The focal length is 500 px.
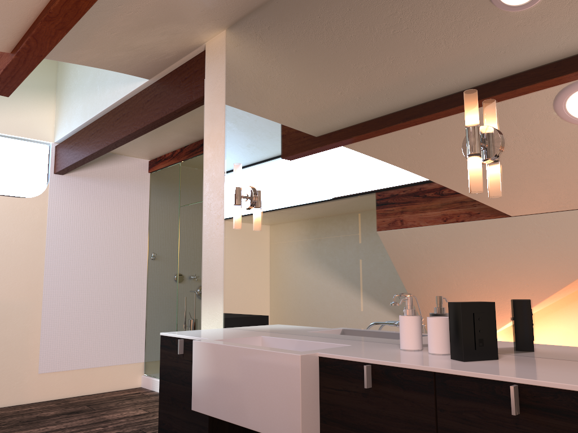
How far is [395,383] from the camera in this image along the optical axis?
4.51ft

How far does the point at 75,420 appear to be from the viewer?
4077mm

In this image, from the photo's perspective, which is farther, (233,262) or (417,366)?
(233,262)

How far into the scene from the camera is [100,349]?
5.14m

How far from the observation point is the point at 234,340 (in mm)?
2059

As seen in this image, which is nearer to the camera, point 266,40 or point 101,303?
point 266,40

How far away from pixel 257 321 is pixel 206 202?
80 centimetres

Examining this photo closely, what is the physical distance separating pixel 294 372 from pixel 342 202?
0.78 m

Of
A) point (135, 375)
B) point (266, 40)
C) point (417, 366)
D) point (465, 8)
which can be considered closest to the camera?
point (417, 366)

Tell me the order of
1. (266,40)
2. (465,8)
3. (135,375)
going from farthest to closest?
(135,375) > (266,40) > (465,8)

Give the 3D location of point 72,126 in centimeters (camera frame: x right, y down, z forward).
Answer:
(-202, -103, 466)

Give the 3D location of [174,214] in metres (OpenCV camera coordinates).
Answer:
(-1.19, -0.23, 5.19)

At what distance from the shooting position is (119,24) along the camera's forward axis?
7.46 feet

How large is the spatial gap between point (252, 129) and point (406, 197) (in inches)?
41.0

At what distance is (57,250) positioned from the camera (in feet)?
16.2

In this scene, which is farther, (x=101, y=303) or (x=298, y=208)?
(x=101, y=303)

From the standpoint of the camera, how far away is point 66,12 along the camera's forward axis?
1802mm

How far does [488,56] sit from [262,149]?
1160 mm

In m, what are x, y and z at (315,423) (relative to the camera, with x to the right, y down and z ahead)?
(0.08, 0.59, 1.57)

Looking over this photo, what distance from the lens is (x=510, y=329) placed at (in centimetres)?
151

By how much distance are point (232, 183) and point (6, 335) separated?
3.23m

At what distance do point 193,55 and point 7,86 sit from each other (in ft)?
3.76

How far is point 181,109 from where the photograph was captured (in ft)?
10.6
